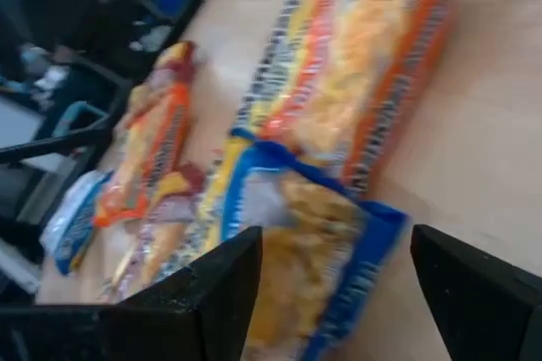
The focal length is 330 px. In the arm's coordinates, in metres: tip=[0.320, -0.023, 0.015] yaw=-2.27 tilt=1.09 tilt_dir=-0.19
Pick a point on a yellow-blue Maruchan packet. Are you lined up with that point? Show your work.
Yellow-blue Maruchan packet: pixel (330, 234)
Where the gripper would land if lowered straight down: (335, 237)
Error right in the image: about 0.004 m
Error up in the image: about -0.002 m
Image right, in the arm's axes = (cos(yaw), sin(yaw)) = (cos(-2.27), sin(-2.27)) = (-0.644, -0.765)
Image up, in the arm's axes = (-sin(yaw), cos(yaw)) = (0.765, -0.644)
Move = error right * image right + error up * image up = 0.004 * (-0.644, -0.765) + (-0.002) * (0.765, -0.644) = (-0.004, -0.002) m
Goal = tip + move = (0.320, -0.023) + (-0.004, -0.002) = (0.316, -0.025) m
Length of the move = sqrt((-0.004)^2 + (-0.002)^2) = 0.004 m
Lined up (within 0.02 m)? 0.004 < 0.02, so yes
